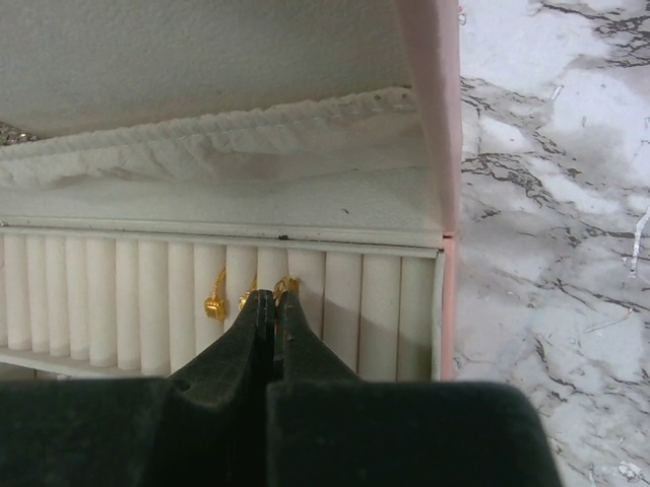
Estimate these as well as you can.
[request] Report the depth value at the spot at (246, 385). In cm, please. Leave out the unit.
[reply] 7.3
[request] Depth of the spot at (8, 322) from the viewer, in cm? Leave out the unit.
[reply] 20.1
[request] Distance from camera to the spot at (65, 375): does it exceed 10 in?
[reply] no
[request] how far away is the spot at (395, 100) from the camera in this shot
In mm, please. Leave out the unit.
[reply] 87
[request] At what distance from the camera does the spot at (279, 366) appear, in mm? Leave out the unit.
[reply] 83
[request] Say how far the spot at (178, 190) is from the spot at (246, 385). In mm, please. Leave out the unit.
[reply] 101
